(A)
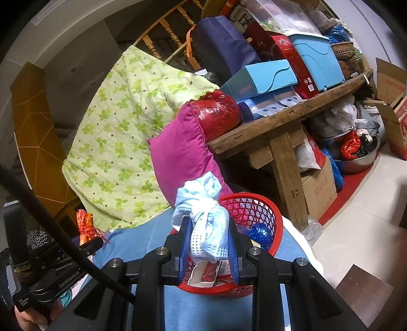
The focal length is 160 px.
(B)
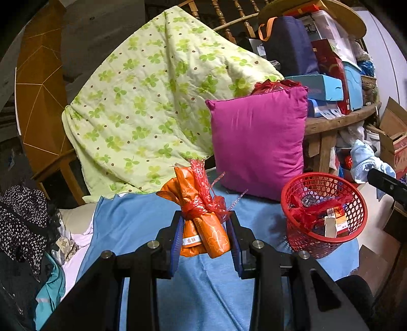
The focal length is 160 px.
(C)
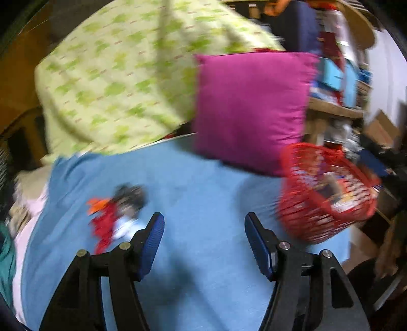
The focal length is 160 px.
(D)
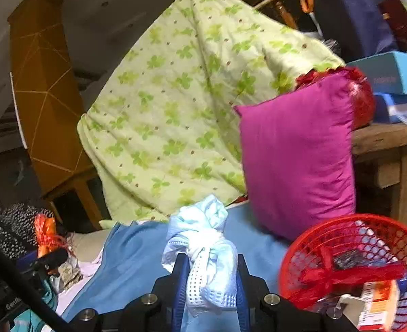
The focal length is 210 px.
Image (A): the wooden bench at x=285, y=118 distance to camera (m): 0.469
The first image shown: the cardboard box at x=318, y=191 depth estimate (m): 0.665
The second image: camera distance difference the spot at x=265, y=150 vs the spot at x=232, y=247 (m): 0.336
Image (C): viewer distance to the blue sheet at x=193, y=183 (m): 0.432
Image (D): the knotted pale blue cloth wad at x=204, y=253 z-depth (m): 0.108
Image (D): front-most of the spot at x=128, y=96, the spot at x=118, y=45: spot at x=128, y=96
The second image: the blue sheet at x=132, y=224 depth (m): 0.623
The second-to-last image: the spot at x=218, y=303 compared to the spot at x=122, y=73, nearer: spot at x=218, y=303
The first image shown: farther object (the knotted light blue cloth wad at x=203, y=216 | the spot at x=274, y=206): spot at x=274, y=206
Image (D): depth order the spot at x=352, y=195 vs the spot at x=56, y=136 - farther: spot at x=56, y=136
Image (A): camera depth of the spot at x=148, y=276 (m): 0.057
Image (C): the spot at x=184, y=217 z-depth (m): 0.337
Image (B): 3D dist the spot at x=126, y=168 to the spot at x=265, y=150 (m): 0.827
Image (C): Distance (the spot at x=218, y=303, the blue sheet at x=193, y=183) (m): 0.310
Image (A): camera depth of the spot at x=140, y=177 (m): 1.138
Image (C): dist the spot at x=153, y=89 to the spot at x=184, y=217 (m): 0.820
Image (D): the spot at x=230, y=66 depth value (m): 0.785
